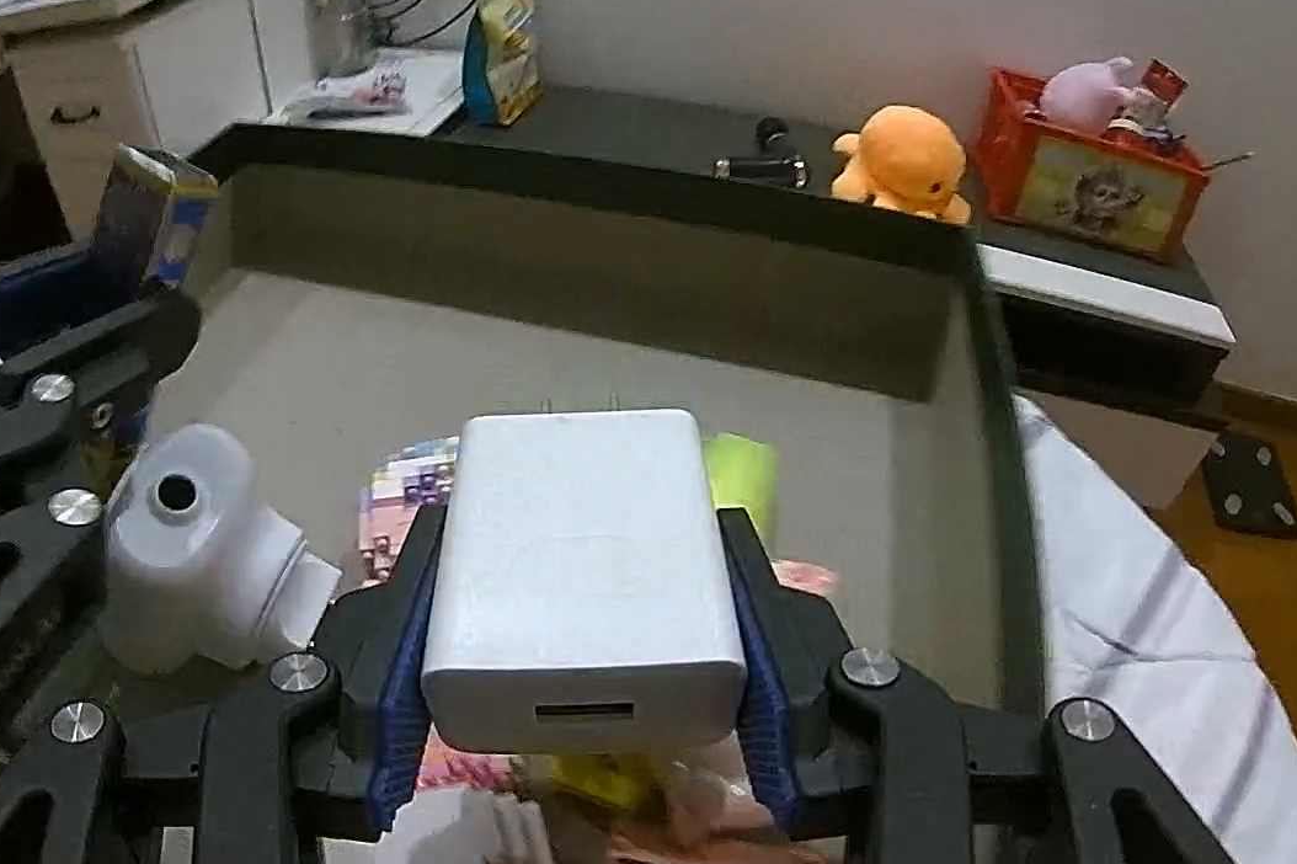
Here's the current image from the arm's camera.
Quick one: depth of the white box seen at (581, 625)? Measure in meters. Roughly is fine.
0.09 meters.
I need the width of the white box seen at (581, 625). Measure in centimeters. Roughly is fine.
4 centimeters.
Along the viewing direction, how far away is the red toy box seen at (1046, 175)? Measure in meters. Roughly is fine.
0.87 meters.
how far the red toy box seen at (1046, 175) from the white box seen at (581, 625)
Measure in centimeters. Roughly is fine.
104 centimeters.
